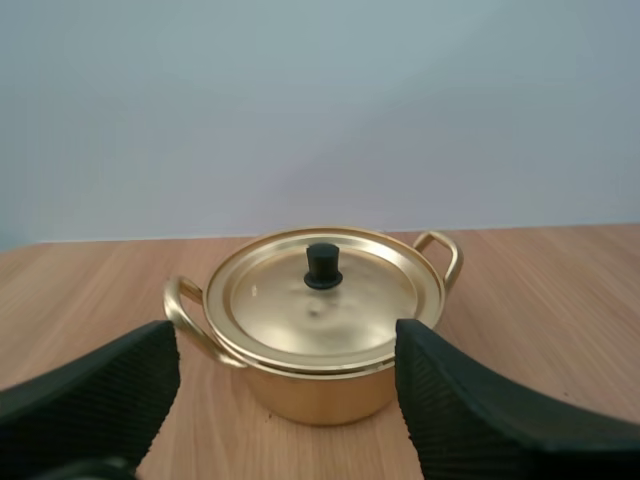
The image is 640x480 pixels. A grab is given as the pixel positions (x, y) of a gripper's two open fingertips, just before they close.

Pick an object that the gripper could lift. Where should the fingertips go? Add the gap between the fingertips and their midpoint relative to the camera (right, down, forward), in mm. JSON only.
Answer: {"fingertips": [[291, 275], [354, 275]], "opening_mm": 44, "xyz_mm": [-3, 26, 275]}

